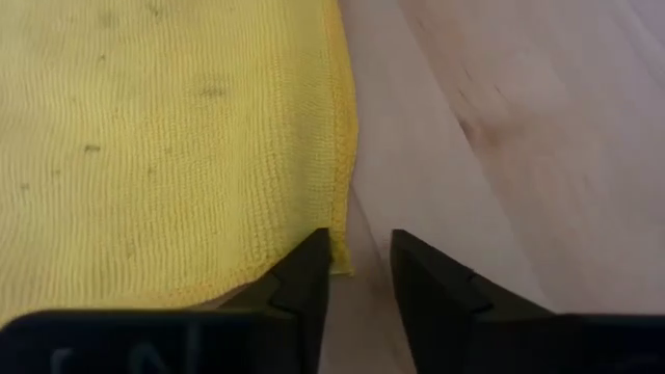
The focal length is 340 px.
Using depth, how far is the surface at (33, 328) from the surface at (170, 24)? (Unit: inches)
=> 5.4 inches
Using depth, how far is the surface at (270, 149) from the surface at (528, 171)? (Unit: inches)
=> 3.6 inches
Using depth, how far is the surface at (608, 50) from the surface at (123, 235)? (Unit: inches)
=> 7.8 inches
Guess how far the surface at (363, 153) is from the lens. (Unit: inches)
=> 5.0 inches
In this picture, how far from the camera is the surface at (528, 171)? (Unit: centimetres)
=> 12.0 centimetres
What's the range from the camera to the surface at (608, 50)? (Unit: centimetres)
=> 13.3 centimetres
